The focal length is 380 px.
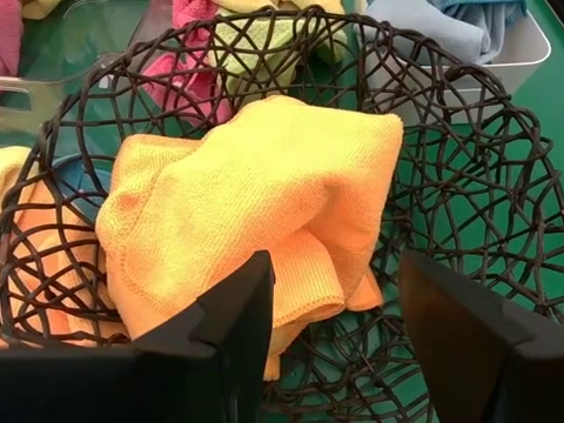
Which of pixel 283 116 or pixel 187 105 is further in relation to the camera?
pixel 187 105

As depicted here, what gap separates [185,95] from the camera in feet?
0.983

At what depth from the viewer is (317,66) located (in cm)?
33.1

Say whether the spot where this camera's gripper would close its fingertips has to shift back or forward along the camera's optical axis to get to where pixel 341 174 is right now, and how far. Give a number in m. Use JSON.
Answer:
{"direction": "forward", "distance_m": 0.084}

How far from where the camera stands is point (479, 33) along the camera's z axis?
0.274 m

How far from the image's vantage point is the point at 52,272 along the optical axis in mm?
226

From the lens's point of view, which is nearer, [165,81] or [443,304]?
[443,304]

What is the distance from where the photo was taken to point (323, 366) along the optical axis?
267 millimetres

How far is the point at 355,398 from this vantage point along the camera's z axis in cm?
25.0

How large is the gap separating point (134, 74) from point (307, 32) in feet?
0.429

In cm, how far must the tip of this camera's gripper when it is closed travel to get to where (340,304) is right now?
9.7

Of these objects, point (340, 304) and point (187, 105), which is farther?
point (187, 105)

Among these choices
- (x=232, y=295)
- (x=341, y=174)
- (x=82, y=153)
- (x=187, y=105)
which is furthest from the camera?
(x=187, y=105)

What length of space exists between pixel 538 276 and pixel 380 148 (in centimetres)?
11.2

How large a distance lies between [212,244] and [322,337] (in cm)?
13.4

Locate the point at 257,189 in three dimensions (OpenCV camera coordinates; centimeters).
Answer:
(-1.1, -1.0, 18.4)

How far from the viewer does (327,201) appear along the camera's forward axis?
197 millimetres

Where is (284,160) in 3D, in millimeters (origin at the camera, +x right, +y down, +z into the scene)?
(2, -26, 193)

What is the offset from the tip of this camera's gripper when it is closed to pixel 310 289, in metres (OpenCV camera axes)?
(-0.001, 0.022, 0.085)

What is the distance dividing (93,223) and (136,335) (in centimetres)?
8.7

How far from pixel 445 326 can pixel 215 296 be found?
48 millimetres

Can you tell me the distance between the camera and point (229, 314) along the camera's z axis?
0.070 meters

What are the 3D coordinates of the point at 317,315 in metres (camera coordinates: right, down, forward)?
(0.019, 0.054, 0.200)

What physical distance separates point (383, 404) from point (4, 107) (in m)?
0.413

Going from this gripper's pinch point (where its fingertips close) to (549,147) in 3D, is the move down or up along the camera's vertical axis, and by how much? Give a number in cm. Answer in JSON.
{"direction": "up", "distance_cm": 5.6}

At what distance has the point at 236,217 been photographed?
0.598 feet

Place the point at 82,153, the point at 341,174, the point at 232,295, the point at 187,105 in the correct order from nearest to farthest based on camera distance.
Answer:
the point at 232,295, the point at 341,174, the point at 82,153, the point at 187,105
